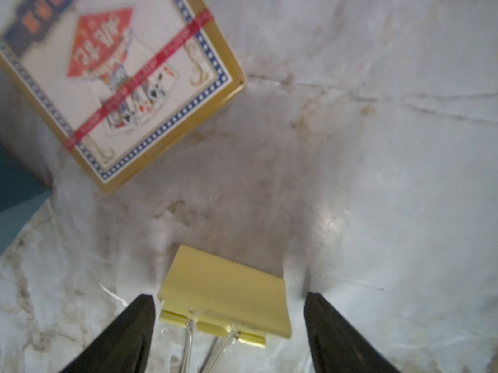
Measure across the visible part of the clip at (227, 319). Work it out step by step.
Real size: about 4.3 cm
Edges: (158, 296), (268, 334)
Apparent size = sqrt((268 - 158)^2 + (334 - 296)^2) = 116 px
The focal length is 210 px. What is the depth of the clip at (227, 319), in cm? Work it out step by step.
Distance from the camera = focal length * real size / apparent size = 210 * 4.3 / 116 = 7.8 cm
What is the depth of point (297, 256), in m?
0.093
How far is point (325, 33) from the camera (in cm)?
6.9
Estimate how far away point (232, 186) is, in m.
0.086
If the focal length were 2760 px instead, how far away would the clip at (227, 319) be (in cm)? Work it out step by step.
Distance from the camera = focal length * real size / apparent size = 2760 * 4.3 / 116 = 102.3 cm
